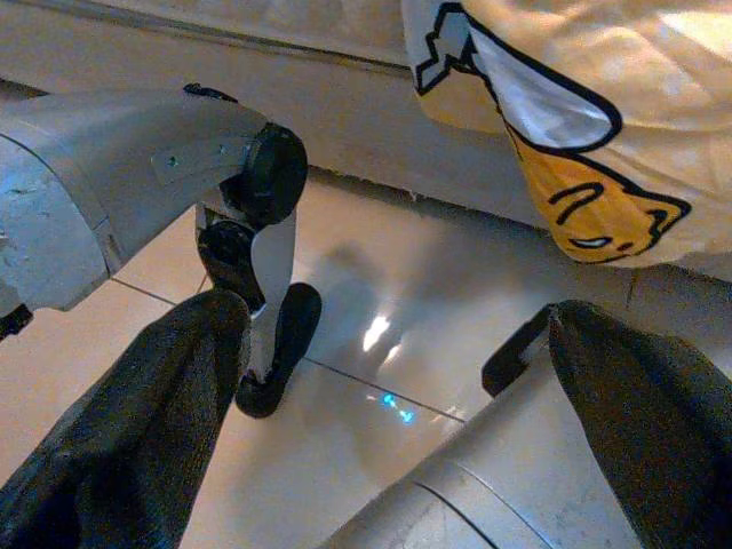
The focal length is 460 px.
### What's the distance from my viewpoint to the spot at pixel <398, 265>? Roughly is fine.
663 millimeters

### If I'm looking through this camera, how far away is the spot at pixel <152, 454>? Roughly is fine.
63 millimeters

### Identify whichever of the spot at pixel <137, 494> and the spot at pixel <63, 263> lies farther from the camera.
the spot at pixel <63, 263>

### The spot at pixel <52, 156> is how far from the camera? Roughly is fine.
202 millimeters

### Of the two, the spot at pixel <156, 358> and the spot at pixel <594, 88>, which one is farther back?
the spot at pixel <594, 88>

### How far apart are the spot at pixel <152, 454> and the spot at pixel <52, 156> in real space, point to point? Roughly is fine.
190 millimeters

### What's the 3D distance the spot at pixel <63, 263> to the spot at pixel <137, 494>? Roughly is fine.
188 millimeters

